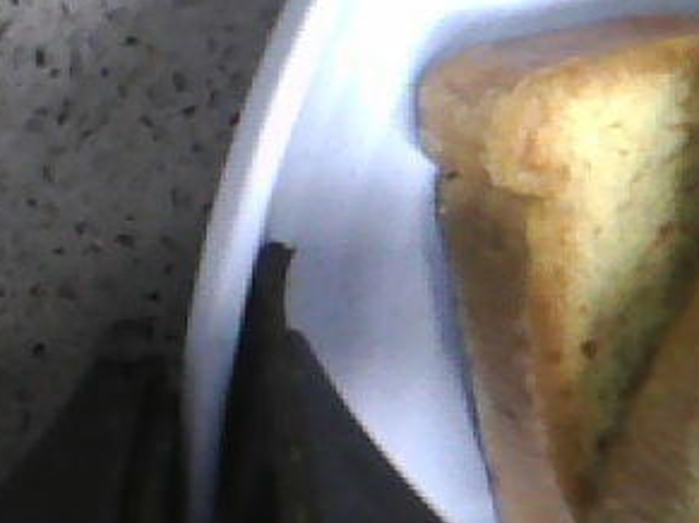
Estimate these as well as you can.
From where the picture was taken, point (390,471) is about 0.094 meters away.
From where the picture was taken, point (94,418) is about 0.100 meters away.
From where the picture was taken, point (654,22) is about 0.148 meters away.
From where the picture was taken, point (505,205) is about 0.132 meters away.
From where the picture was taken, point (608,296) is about 0.134 meters away.
